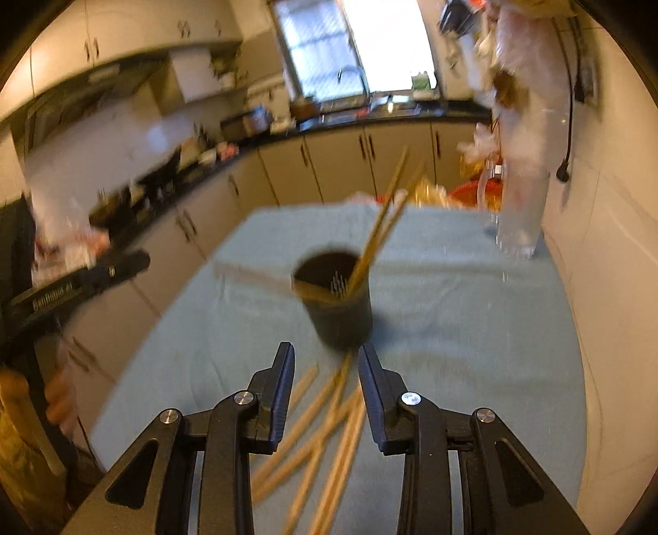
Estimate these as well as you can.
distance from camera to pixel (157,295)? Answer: about 95.6 centimeters
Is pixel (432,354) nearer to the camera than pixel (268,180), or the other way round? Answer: pixel (432,354)
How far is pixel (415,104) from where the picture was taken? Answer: about 113.4 centimeters
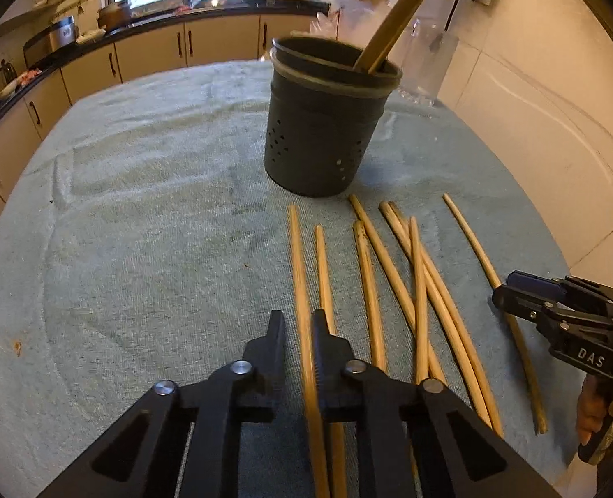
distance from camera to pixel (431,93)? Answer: about 34.0 centimeters
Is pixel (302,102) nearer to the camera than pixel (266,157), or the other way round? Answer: pixel (302,102)
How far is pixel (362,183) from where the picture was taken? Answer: about 19.7 centimeters
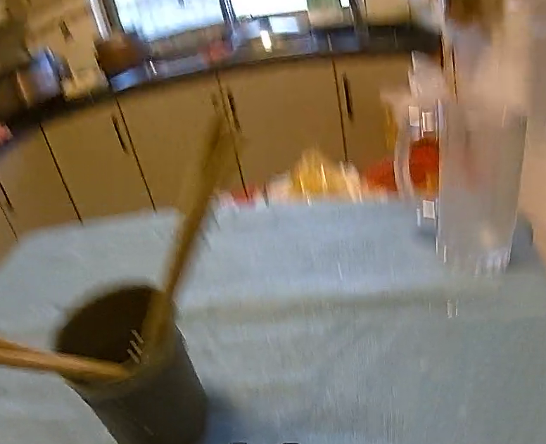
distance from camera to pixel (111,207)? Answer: about 164.7 centimeters
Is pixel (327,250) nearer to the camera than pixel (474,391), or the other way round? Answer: pixel (474,391)
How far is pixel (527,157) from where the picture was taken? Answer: about 65.6 centimeters
